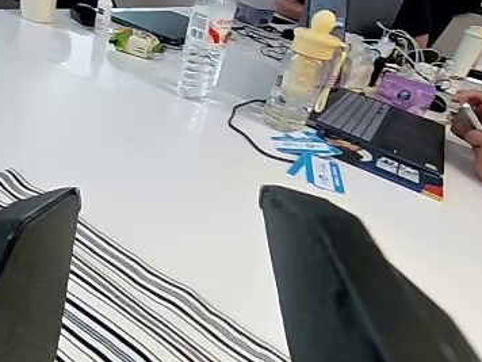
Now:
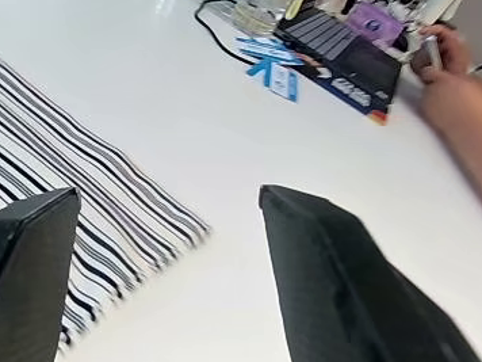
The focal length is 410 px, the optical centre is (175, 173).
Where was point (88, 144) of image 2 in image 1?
[159, 285]
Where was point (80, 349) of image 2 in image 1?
out of view
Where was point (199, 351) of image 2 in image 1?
out of view
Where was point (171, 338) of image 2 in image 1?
out of view
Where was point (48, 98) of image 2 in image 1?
[117, 242]
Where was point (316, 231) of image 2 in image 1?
on the gripper
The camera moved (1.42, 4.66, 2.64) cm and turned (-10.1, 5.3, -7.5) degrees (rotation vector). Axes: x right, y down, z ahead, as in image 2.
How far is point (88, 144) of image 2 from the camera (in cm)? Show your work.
Same point in image 1: (159, 285)
Lens distortion: small
Corrected for the turn = (159, 285) rotated by (10.1, -5.3, 7.5) degrees = (112, 206)
Parallax in y = 206 - 144 = 62 px
Pixels from centre = 206 - 173 = 33 px
Depth = (focal length × move down - pixels from centre × move ahead) / parallax = (410 × 4.66 - 33 × 2.64) / 62 = (1910.6 - 87.12) / 62 = 1823.48 / 62 = 29.4 cm
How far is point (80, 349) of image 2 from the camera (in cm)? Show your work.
Same point in image 1: out of view, so can't triangulate
Depth by eye ≈ 19.2 cm
